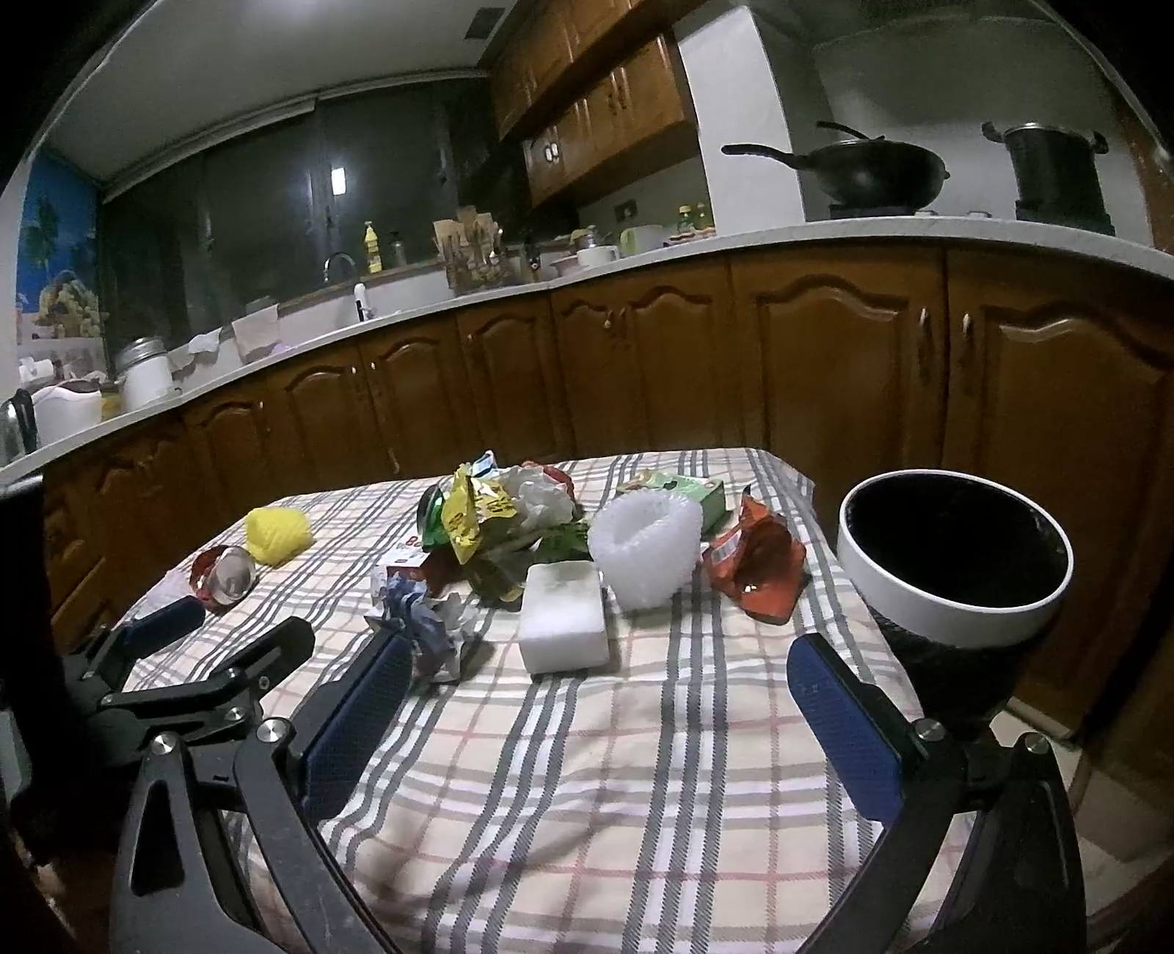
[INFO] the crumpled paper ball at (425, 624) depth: 0.245m
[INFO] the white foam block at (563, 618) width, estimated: 0.049m
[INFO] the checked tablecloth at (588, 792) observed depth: 0.166m
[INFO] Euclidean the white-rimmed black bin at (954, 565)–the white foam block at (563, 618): 0.338m
